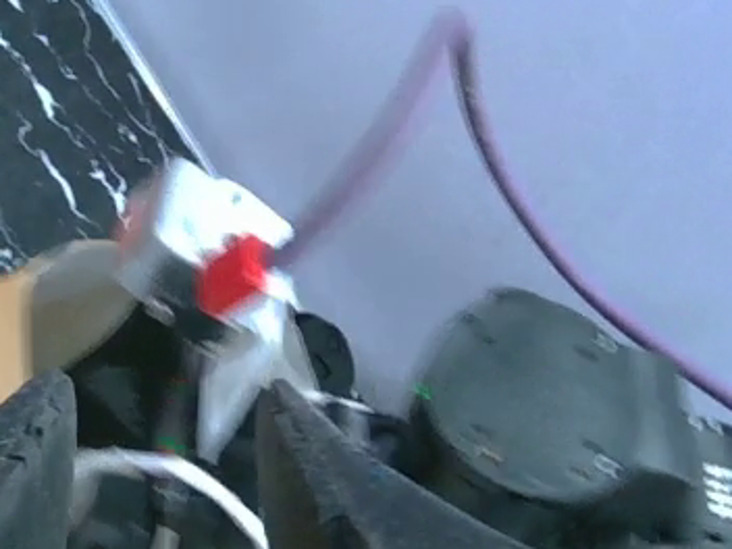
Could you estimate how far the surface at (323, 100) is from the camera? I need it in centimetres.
75.9 cm.

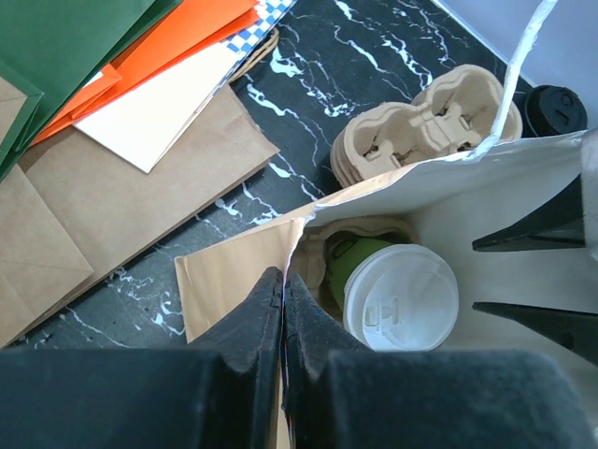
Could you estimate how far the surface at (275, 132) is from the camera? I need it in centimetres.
44.9 cm.

